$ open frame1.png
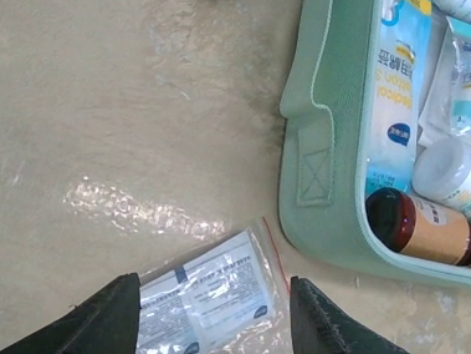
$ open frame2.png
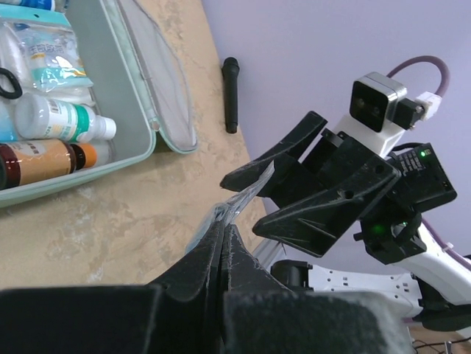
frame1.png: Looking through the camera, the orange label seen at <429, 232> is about 301 millimeters away.
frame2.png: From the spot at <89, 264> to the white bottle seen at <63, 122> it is 165 millimeters.
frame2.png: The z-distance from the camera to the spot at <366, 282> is 518 millimeters.
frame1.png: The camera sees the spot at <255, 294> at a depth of 296 millimeters.
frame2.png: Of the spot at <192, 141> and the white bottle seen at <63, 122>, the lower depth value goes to the white bottle seen at <63, 122>.
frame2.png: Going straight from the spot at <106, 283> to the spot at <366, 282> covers 434 millimeters.
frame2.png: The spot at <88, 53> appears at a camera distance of 370 millimeters.
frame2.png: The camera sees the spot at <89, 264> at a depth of 338 millimeters.
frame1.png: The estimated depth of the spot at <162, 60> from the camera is 298 millimeters.
